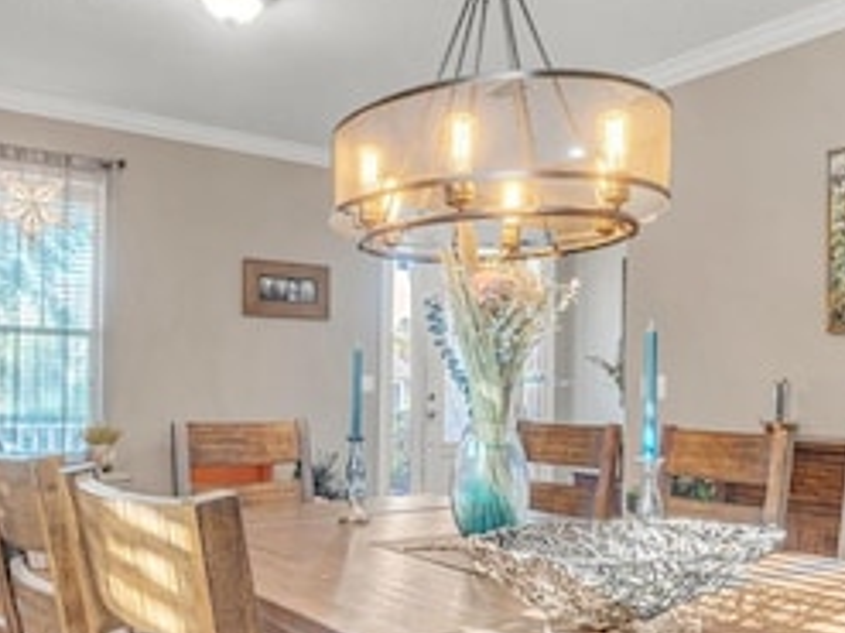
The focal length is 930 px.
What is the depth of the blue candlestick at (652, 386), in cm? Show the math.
Opposite edges: (651, 326), (650, 464)
True size: about 25.2 cm
Size in the image = sqrt((651 - 650)^2 + (464 - 326)^2) = 138 px
Distance from the camera = focal length * true size / size in the image = 930 * 25.2 / 138 = 169.8 cm
